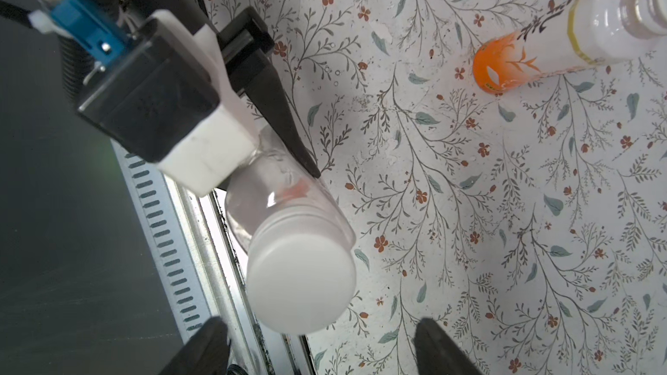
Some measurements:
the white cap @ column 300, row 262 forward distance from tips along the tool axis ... 1 centimetre
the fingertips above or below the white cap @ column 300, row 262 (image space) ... below
